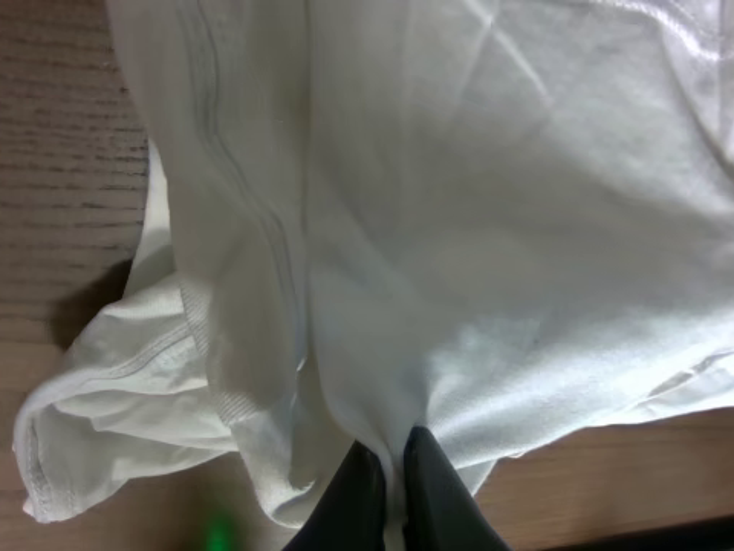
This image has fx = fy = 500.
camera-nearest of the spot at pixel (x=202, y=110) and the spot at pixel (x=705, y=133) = spot at pixel (x=202, y=110)
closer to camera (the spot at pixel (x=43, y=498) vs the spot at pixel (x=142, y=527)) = spot at pixel (x=43, y=498)
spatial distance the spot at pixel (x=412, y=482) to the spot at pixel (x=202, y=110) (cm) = 10.6
